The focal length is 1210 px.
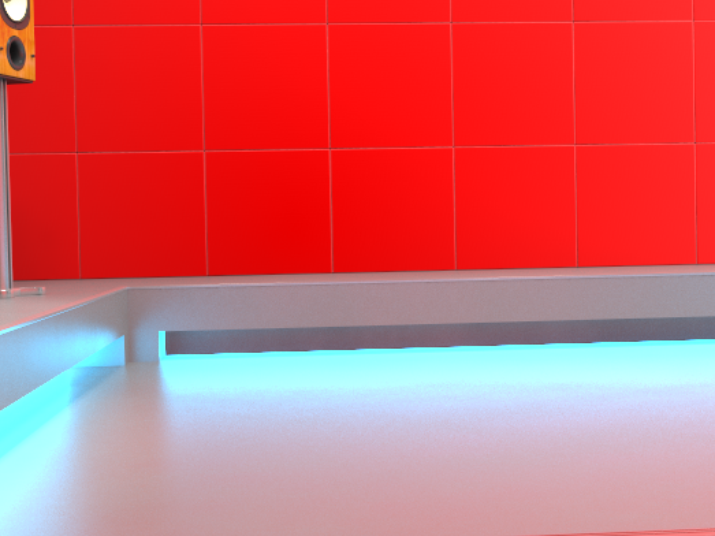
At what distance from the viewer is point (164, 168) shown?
4834 mm

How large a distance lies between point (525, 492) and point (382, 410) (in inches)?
36.7

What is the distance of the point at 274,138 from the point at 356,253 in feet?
1.85

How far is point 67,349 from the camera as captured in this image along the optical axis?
9.79ft

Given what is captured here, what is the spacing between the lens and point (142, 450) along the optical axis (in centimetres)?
241

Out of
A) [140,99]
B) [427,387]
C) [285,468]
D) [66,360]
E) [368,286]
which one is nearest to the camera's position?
[285,468]

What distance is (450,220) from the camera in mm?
4900

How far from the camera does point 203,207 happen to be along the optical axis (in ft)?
15.9

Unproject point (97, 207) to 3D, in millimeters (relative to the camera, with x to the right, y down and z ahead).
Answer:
(-1027, -241, 4827)

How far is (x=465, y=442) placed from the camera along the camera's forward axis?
241 cm

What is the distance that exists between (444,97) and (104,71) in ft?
4.45

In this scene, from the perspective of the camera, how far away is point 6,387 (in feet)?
7.71

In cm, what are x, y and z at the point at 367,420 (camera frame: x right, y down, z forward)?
(2, 34, 271)

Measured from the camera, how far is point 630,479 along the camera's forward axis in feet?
6.64

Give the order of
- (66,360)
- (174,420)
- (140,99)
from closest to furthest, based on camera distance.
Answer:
(174,420), (66,360), (140,99)

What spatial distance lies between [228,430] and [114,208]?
2.38 metres

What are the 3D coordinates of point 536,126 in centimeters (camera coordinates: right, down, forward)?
(73, -57, 491)

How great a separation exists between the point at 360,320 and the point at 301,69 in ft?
4.12

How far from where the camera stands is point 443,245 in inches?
193

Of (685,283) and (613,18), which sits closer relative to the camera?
(685,283)

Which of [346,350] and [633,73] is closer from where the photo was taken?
[346,350]

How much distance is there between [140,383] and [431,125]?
1.91 m

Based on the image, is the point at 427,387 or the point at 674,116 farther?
the point at 674,116
